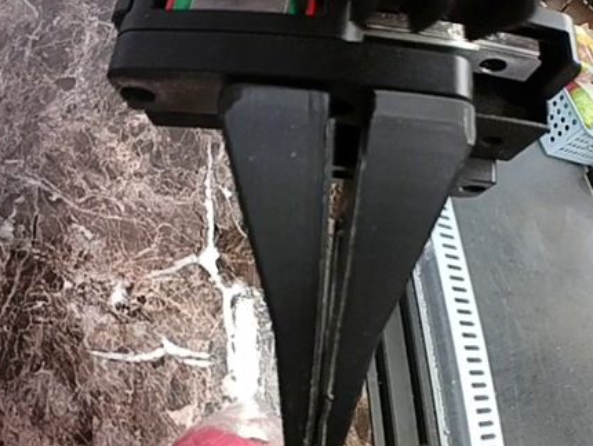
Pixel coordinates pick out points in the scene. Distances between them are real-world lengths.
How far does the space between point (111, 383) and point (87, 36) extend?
28.5cm

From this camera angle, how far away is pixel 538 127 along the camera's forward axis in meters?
0.101

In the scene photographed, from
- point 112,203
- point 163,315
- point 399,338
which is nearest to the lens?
point 163,315

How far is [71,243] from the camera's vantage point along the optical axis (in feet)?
0.877

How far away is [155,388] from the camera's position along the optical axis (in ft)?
0.810

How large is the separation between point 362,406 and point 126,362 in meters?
0.154

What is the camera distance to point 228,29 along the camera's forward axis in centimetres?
8.2

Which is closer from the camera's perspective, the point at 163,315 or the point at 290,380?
the point at 290,380

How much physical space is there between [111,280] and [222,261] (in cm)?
7.6

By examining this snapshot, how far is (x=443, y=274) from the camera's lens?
39.6 cm

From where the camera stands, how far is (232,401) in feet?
0.861

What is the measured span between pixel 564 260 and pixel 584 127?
0.209 meters

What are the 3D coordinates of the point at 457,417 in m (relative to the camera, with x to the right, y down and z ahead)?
(0.120, 0.147, 0.323)

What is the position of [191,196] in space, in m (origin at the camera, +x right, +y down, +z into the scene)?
(-0.074, -0.018, 0.326)

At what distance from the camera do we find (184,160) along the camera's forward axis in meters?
0.339

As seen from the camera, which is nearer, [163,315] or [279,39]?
[279,39]

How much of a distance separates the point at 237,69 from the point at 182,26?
0.048ft

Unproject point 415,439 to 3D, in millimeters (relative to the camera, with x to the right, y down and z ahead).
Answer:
(82, 152, 300)

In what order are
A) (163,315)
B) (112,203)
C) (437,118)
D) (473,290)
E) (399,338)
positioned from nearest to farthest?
(437,118), (163,315), (112,203), (399,338), (473,290)

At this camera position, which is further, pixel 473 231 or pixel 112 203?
pixel 473 231

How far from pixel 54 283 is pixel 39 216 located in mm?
46

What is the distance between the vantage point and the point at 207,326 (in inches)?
11.09

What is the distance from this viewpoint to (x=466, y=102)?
8.0cm
